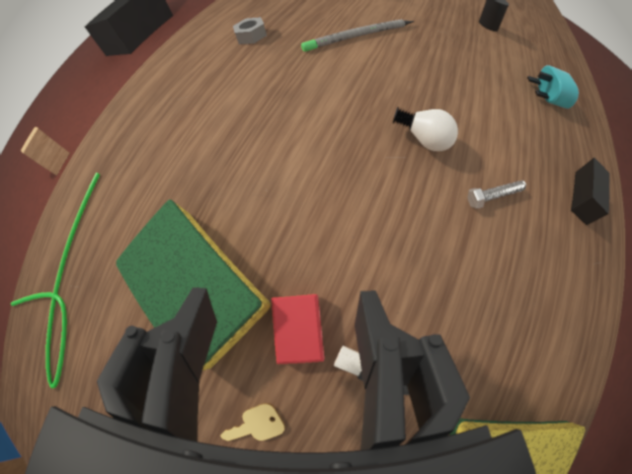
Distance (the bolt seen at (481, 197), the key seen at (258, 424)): 7.9 in
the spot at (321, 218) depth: 6.8 in
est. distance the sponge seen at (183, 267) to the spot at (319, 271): 3.2 in
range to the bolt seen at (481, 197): 6.1 in
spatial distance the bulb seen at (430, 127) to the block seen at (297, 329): 5.9 in
